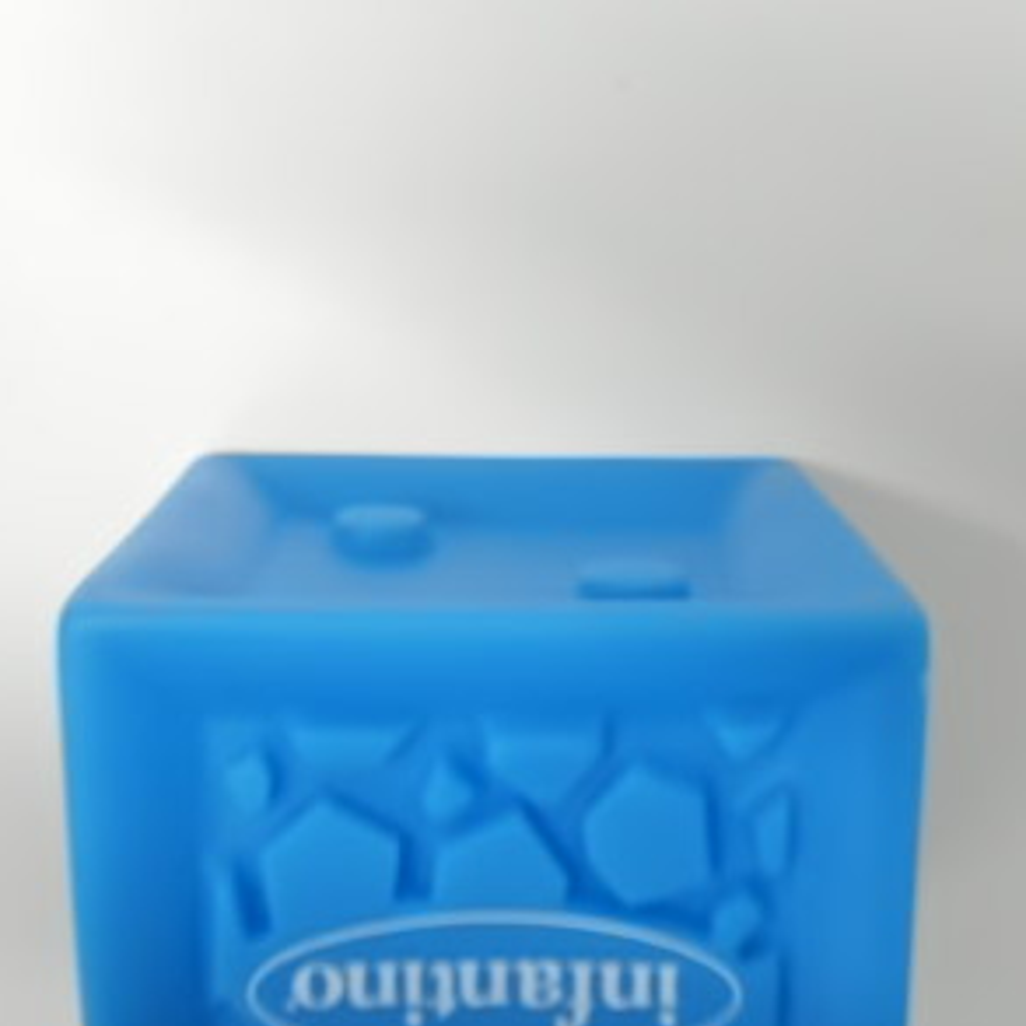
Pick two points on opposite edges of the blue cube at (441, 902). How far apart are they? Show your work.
Actual size ≈ 5.3 cm
Opposite edges: (77, 897), (907, 910)
Size in pixels = sqrt((907 - 77)^2 + (910 - 897)^2) = 830 px
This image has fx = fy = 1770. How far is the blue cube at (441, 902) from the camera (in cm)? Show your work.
Distance = focal length * actual size / size in pixels = 1770 * 5.3 / 830 = 11.3 cm
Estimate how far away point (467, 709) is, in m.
0.112
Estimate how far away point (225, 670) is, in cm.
11.0
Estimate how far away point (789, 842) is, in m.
0.114
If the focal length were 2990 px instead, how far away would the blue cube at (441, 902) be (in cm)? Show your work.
Distance = focal length * actual size / size in pixels = 2990 * 5.3 / 830 = 19.1 cm
